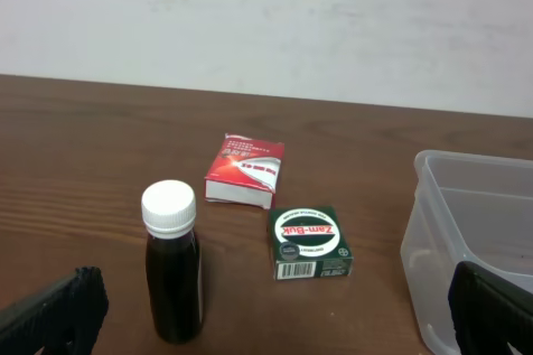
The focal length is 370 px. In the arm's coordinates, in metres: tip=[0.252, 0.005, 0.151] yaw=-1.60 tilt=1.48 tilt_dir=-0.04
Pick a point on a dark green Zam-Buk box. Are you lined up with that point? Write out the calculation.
Dark green Zam-Buk box: pixel (309, 248)
Going straight down, the gripper lands: below the image
Offset right in the image ≈ 0.047 m
Offset up in the image ≈ 0.149 m
Image right, in the arm's axes = (cos(yaw), sin(yaw)) = (cos(-1.60), sin(-1.60)) = (-0.029, -1.000)
Image up, in the arm's axes = (-sin(yaw), cos(yaw)) = (1.000, -0.029)
Move = offset right * image right + offset up * image up = 0.047 * (-0.029, -1.000) + 0.149 * (1.000, -0.029) = (0.148, -0.051) m
New position = tip + move = (0.252, 0.005) + (0.148, -0.051) = (0.400, -0.046) m
Length of the move = sqrt(0.148^2 + (-0.051)^2) = 0.157 m
Lined up (within 0.02 m)? 0.157 >= 0.02, so no
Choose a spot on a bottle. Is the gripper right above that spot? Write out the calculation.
Bottle: pixel (173, 260)
Going straight down, the gripper lands: below the image
Offset right in the image ≈ -0.046 m
Offset up in the image ≈ 0.083 m
Image right, in the arm's axes = (cos(yaw), sin(yaw)) = (cos(-1.60), sin(-1.60)) = (-0.029, -1.000)
Image up, in the arm's axes = (-sin(yaw), cos(yaw)) = (1.000, -0.029)
Move = offset right * image right + offset up * image up = -0.046 * (-0.029, -1.000) + 0.083 * (1.000, -0.029) = (0.084, 0.044) m
New position = tip + move = (0.252, 0.005) + (0.084, 0.044) = (0.336, 0.049) m
Length of the move = sqrt(0.084^2 + 0.044^2) = 0.095 m
Lined up (within 0.02 m)? 0.095 >= 0.02, so no
